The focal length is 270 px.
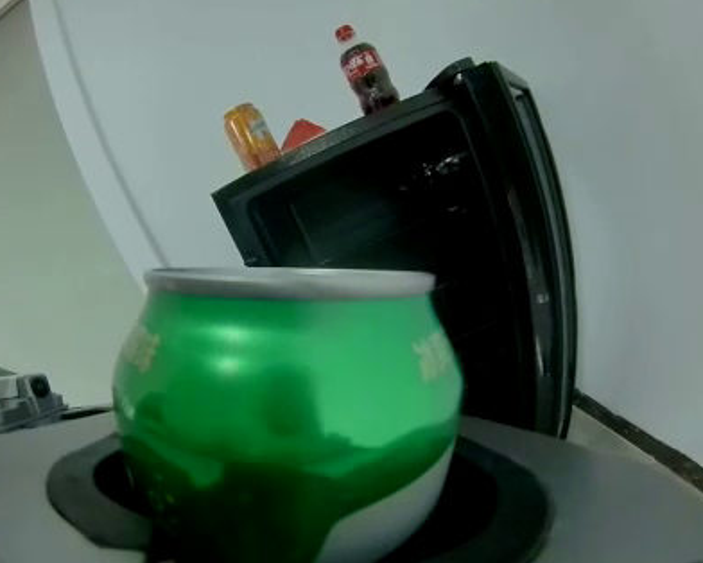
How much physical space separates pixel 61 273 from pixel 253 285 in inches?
39.42

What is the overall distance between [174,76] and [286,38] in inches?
12.30

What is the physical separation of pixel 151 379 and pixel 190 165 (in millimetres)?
710

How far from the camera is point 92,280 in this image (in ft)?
1.952

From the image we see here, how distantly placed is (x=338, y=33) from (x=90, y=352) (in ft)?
3.750

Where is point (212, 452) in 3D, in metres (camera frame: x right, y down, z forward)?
(-0.037, 0.049, 0.062)

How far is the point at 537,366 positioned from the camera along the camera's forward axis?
0.420 m

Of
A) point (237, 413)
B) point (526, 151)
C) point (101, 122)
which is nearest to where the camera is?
point (237, 413)

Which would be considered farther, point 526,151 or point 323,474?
point 526,151

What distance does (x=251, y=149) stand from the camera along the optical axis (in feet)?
1.220

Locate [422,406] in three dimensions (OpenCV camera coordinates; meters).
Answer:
(0.024, 0.040, 0.085)

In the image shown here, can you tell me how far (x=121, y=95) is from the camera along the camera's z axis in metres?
0.491

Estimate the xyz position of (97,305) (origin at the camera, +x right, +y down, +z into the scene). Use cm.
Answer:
(-78.6, 8.4, 62.1)

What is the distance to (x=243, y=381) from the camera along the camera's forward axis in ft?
0.216

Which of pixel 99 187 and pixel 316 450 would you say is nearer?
pixel 316 450

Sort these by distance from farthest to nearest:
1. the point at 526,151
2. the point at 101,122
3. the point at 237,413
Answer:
the point at 101,122, the point at 526,151, the point at 237,413

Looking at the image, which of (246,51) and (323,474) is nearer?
(323,474)

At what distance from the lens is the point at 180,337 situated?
0.068 meters

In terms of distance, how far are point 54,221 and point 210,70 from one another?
0.659 meters

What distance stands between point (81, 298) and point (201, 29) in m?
0.891

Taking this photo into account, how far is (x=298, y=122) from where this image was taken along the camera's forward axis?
1.427 ft

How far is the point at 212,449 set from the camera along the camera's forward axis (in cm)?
6.2

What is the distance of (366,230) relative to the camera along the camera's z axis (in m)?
0.620
